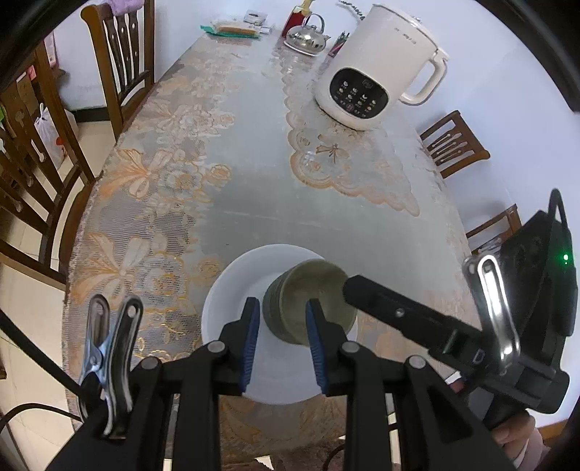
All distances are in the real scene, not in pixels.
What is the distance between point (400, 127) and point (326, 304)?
70.4 centimetres

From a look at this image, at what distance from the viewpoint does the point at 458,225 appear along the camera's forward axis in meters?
0.483

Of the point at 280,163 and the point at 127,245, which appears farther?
the point at 280,163

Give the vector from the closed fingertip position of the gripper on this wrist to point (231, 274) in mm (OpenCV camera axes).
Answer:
(-43, -12, 55)

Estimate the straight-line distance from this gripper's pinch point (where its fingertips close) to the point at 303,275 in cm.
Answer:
2.6

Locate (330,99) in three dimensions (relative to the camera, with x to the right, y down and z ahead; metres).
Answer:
(0.098, -0.296, 0.366)

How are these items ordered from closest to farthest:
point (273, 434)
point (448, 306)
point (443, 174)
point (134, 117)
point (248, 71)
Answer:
point (273, 434) → point (134, 117) → point (448, 306) → point (248, 71) → point (443, 174)

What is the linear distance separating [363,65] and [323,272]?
15.10 inches

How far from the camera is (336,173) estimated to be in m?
0.334

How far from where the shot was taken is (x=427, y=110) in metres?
1.027

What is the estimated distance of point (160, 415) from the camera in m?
0.049

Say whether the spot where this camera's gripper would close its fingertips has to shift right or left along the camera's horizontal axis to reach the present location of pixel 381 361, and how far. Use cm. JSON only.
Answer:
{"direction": "right", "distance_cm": 3.8}

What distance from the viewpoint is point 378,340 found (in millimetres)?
248

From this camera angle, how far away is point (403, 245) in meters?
0.333

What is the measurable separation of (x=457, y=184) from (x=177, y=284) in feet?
4.582

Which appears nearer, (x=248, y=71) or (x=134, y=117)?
(x=134, y=117)

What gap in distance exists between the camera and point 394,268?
30.5cm

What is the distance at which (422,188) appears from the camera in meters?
0.453

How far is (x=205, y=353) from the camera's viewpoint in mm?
72

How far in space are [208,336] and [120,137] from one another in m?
0.287

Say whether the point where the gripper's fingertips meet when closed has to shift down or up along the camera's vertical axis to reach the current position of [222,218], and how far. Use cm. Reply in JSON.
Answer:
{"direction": "up", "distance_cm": 6.6}

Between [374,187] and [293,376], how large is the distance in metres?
0.329

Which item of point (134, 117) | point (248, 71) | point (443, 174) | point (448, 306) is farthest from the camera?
point (443, 174)

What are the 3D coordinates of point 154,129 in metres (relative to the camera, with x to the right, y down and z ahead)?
(-0.180, -0.168, 0.246)

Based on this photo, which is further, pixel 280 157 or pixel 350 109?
pixel 350 109

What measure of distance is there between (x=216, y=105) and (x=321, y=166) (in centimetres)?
20.5

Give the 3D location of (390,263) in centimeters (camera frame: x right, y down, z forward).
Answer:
(16.3, 2.3, 30.5)
